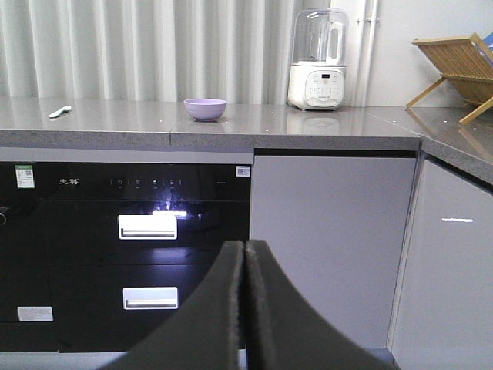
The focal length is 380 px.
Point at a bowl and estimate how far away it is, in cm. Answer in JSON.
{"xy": [206, 108], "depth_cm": 118.4}
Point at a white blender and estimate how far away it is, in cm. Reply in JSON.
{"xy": [317, 61], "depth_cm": 144.4}
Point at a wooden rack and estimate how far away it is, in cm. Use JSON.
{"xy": [456, 65], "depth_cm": 140.4}
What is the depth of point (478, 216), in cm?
84.4
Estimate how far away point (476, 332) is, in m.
0.84
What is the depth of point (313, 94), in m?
1.44
